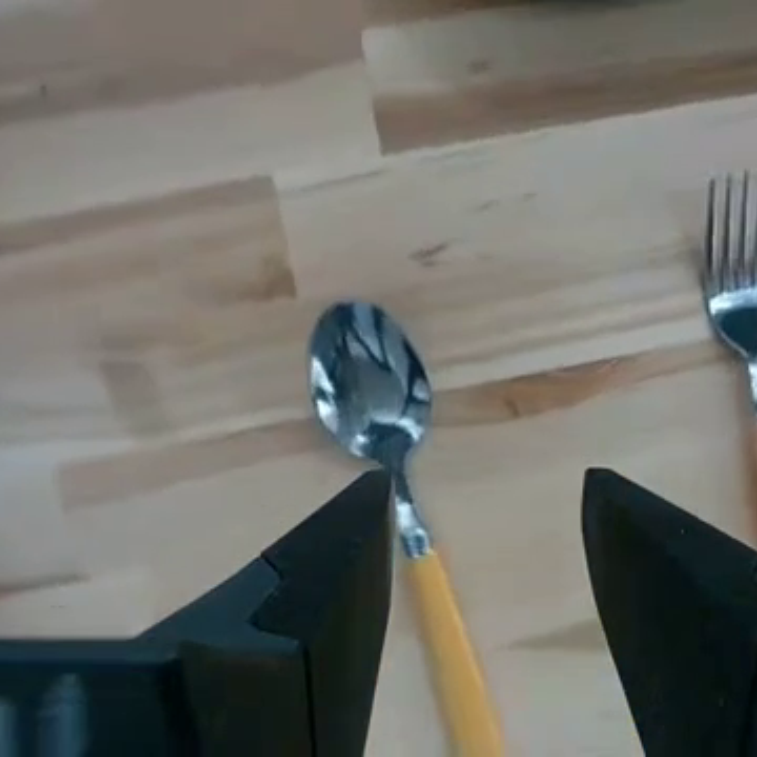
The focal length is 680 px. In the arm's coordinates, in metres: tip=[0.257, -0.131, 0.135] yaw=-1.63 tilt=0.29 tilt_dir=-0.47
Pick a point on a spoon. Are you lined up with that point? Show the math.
Spoon: at (366, 369)
Spot straight below the gripper: (417, 403)
Offset right in the picture ≈ -0.019 m
Offset up in the picture ≈ 0.014 m
Picture right, in the arm's axes = (cos(yaw), sin(yaw)) = (cos(-1.63), sin(-1.63)) = (-0.059, -0.998)
Picture up, in the arm's axes = (-sin(yaw), cos(yaw)) = (0.998, -0.059)
Move = offset right × picture right + offset up × picture up = -0.019 × (-0.059, -0.998) + 0.014 × (0.998, -0.059) = (0.015, 0.018) m
Goal = tip + move = (0.257, -0.131) + (0.015, 0.018) = (0.272, -0.113) m
Distance to move = √(0.015² + 0.018²) = 0.023 m
Lined up (within 0.02 m)? 0.023 ≥ 0.02, so no
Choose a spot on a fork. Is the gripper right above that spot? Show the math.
Fork: at (734, 217)
Spot straight below the gripper: (417, 403)
Offset right in the picture ≈ 0.124 m
Offset up in the picture ≈ 0.070 m
Picture right, in the arm's axes = (cos(yaw), sin(yaw)) = (cos(-1.63), sin(-1.63)) = (-0.059, -0.998)
Picture up, in the arm's axes = (-sin(yaw), cos(yaw)) = (0.998, -0.059)
Move = offset right × picture right + offset up × picture up = 0.124 × (-0.059, -0.998) + 0.070 × (0.998, -0.059) = (0.063, -0.128) m
Goal = tip + move = (0.257, -0.131) + (0.063, -0.128) = (0.320, -0.259) m
Distance to move = √(0.063² + (-0.128)²) = 0.143 m
Lined up (within 0.02 m)? 0.143 ≥ 0.02, so no
